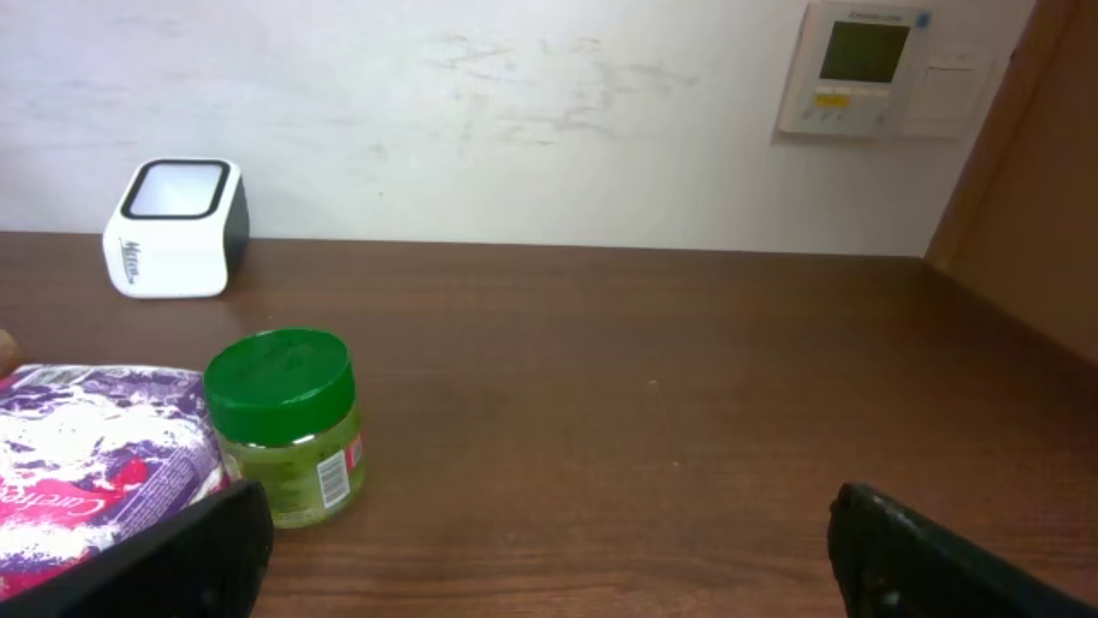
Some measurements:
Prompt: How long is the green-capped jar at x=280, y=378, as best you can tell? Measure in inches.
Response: 3.9 inches

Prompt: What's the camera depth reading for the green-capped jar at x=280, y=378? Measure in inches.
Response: 10.2 inches

